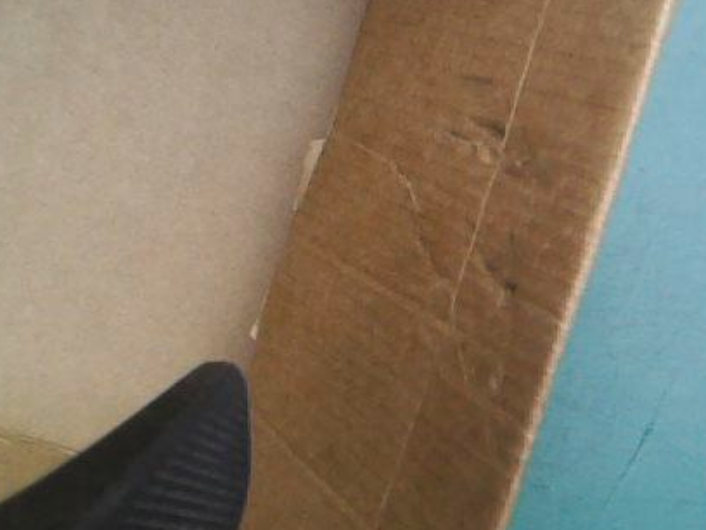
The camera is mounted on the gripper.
Prompt: Is the gripper to the left of the box at (168, 7) in the image?
1: Yes
2: No
Response: 2

Prompt: how far forward along the gripper's pointing direction is the box at (168, 7) relative to the finger tips
1: 0.6 in
2: 1.4 in
3: 3.0 in
4: 6.5 in
Response: 4

Prompt: The box at (168, 7): does the gripper go up or down in its camera picture to point straight at it?
1: down
2: up
Response: 2

